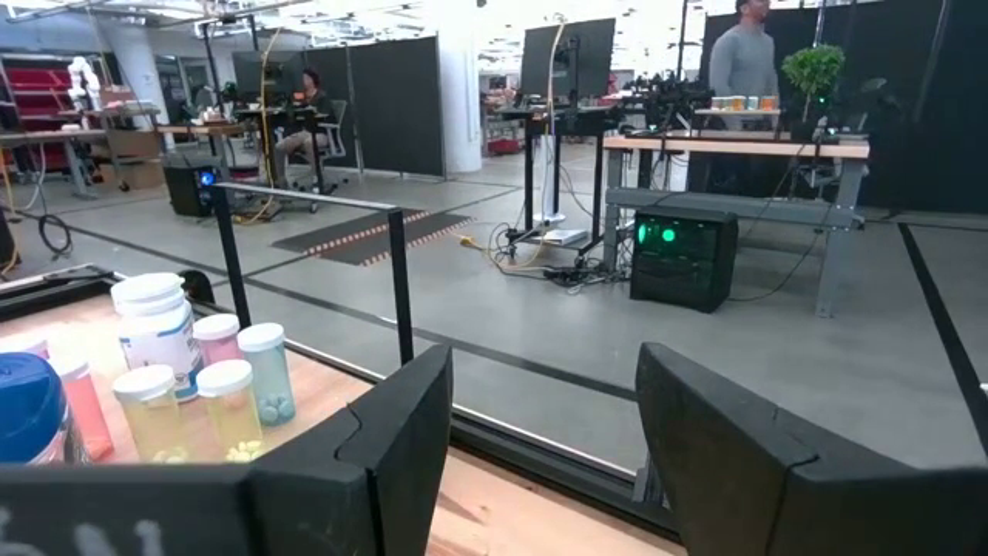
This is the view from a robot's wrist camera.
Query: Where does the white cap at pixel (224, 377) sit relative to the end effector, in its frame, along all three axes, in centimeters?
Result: 15.7 centimetres left, 8.6 centimetres down and 13.4 centimetres forward
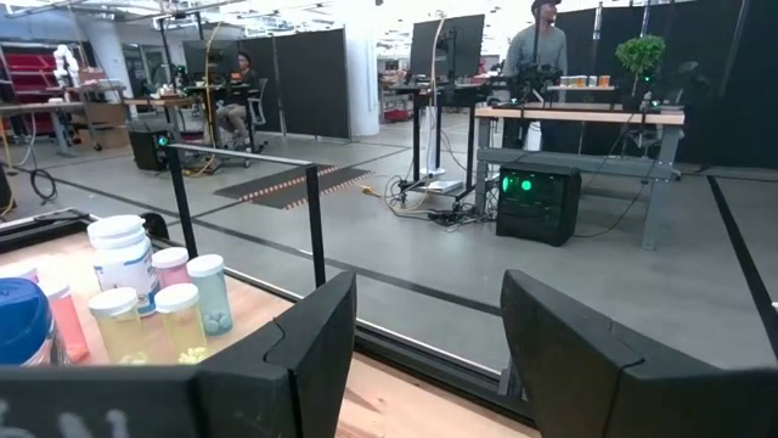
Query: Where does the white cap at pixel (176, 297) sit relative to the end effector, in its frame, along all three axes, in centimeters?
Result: 15.6 centimetres left, 8.6 centimetres down and 13.4 centimetres forward
